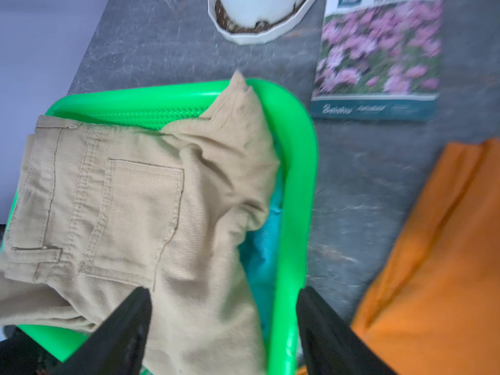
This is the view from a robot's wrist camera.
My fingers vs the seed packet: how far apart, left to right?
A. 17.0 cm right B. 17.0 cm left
A

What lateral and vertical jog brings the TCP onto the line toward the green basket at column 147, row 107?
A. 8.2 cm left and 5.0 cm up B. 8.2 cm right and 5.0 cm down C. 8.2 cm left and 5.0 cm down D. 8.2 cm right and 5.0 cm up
A

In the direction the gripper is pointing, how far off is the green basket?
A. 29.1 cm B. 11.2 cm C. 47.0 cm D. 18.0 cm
D

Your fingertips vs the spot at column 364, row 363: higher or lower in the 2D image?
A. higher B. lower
A

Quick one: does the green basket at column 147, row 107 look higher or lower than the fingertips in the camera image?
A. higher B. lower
A

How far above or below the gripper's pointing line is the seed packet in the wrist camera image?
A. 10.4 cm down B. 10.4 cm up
B

